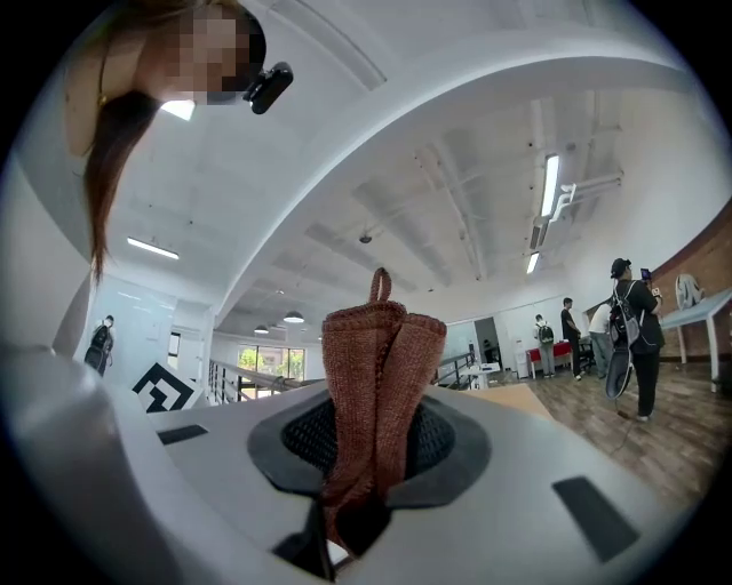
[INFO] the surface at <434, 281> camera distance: 6.4 meters.
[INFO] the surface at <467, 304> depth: 6.3 meters.
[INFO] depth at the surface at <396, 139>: 0.8 meters.
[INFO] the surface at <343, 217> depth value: 3.5 meters.
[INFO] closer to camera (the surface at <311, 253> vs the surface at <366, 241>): The surface at <366, 241>.
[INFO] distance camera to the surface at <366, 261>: 5.0 meters.
